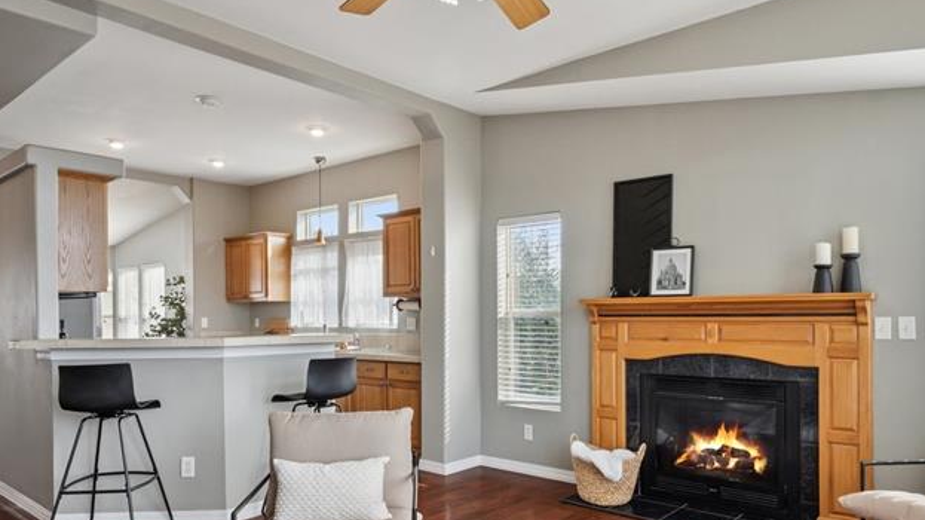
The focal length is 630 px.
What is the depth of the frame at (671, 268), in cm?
405.4
